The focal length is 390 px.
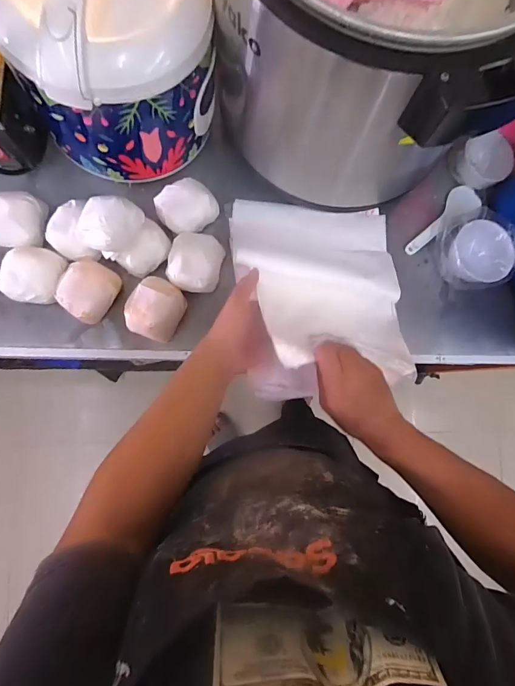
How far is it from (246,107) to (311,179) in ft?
0.47

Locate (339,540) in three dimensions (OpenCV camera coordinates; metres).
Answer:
(0.062, 0.150, 0.294)

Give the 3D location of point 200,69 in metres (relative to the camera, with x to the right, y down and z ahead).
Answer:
(-0.070, -0.334, 0.490)

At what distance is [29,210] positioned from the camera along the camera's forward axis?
0.57 meters

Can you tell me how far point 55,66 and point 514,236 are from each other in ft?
2.17

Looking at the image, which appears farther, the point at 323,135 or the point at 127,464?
the point at 323,135

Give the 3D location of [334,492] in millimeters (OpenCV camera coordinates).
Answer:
(78, 151, 393)

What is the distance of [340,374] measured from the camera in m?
0.46

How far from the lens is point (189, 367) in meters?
0.46

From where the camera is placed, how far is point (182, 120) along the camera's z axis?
53.2 cm

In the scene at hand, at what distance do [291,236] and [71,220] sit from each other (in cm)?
33.7

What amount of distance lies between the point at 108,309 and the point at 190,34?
35.8cm

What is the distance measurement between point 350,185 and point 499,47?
0.28 m

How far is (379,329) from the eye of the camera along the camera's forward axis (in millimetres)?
572

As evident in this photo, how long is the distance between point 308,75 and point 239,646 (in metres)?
0.55

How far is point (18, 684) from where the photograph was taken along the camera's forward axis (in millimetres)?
245

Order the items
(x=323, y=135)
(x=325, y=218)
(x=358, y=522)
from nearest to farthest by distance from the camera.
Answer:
1. (x=358, y=522)
2. (x=323, y=135)
3. (x=325, y=218)

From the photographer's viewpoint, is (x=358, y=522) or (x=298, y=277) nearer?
(x=358, y=522)

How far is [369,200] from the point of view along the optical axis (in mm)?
637

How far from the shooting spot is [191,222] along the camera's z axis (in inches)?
23.95

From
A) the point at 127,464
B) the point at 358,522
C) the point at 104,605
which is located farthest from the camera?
the point at 127,464

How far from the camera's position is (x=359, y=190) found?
0.62m

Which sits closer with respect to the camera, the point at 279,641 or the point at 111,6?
the point at 279,641
